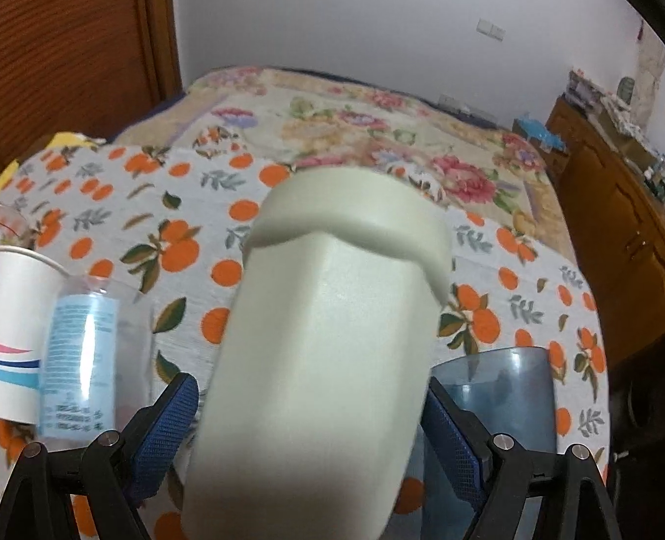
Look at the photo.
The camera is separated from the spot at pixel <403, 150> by 31 inches.
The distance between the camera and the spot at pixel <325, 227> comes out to 4 inches.
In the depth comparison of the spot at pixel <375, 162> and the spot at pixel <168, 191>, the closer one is the spot at pixel <168, 191>.
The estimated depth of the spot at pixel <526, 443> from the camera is 3 inches.
